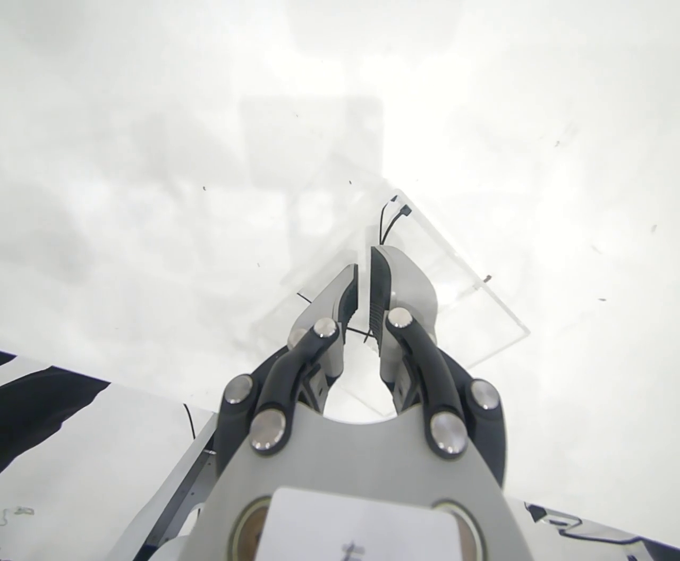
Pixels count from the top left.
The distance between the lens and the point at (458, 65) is 102 mm.
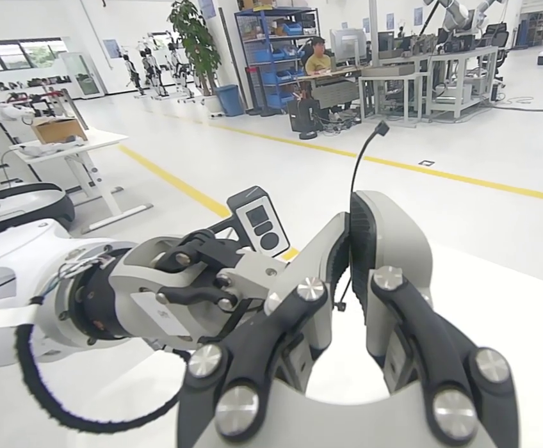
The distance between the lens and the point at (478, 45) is 3082 mm.
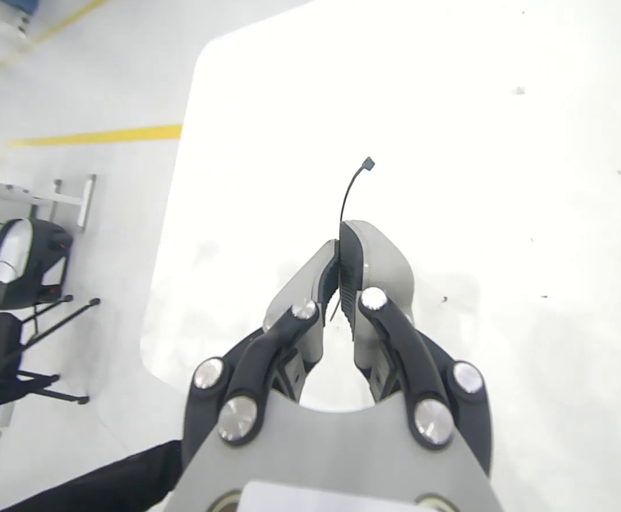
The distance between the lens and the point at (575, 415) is 181 mm.
